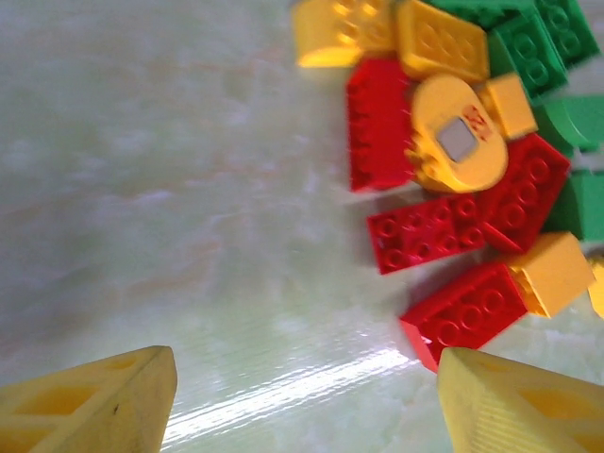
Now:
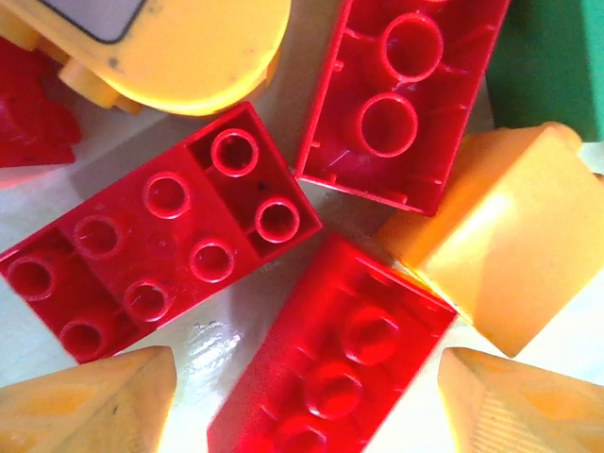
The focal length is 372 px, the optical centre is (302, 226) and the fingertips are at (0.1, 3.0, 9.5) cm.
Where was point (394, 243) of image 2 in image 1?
[508, 261]
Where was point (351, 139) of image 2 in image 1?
[498, 217]
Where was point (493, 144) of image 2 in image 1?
[546, 236]
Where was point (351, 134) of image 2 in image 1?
[500, 215]
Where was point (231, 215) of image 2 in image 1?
[454, 230]
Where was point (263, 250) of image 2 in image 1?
[463, 247]
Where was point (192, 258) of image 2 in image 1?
[444, 240]
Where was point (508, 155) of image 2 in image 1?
[551, 240]
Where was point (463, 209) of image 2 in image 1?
[533, 255]
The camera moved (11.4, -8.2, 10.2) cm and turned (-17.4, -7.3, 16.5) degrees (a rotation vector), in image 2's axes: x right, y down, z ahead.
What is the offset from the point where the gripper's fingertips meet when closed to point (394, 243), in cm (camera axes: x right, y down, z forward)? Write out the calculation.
Match in image 1: (508, 261)
Lens distortion: small
With the camera's turn undone = (508, 261) rotated by (17.4, 7.3, -16.5) degrees = (570, 70)
Shift in x = 570 - 394 = 176 px
Pixels from centre = 570 - 302 = 268 px
Depth = (focal length * move right - pixels from centre * move ahead) / shift = (372 * 11.4 - 268 * 10.2) / 176 = (4240.8 - 2733.6) / 176 = 1507.2 / 176 = 8.6 cm
Right of the camera = (x - centre x) * depth / focal length = (394 - 302) * 8.6 / 372 = 2.1 cm
Down from the camera = (y - centre y) * depth / focal length = (243 - 226) * 8.6 / 372 = 0.4 cm
From the fingertips = (right, down, depth) - fingertips = (2.1, 0.4, 8.6) - (0.1, 3.0, 9.5) = (2.0, -2.6, -0.9) cm
Would the fingertips close on that exact spot? no
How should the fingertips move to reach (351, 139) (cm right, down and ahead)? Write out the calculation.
Match in image 1: (498, 217)
Lens distortion: small
With the camera's turn undone = (498, 217) rotated by (17.4, 7.3, -16.5) degrees = (553, 20)
Shift in x = 553 - 351 = 202 px
Pixels from centre = 553 - 302 = 251 px
Depth = (focal length * move right - pixels from centre * move ahead) / shift = (372 * 11.4 - 251 * 10.2) / 202 = (4240.8 - 2560.2) / 202 = 1680.6 / 202 = 8.3 cm
Right of the camera = (x - centre x) * depth / focal length = (351 - 302) * 8.3 / 372 = 1.1 cm
Down from the camera = (y - centre y) * depth / focal length = (139 - 226) * 8.3 / 372 = -1.9 cm
From the fingertips = (right, down, depth) - fingertips = (1.1, -1.9, 8.3) - (0.1, 3.0, 9.5) = (1.0, -4.9, -1.2) cm
Would the fingertips close on that exact spot? no
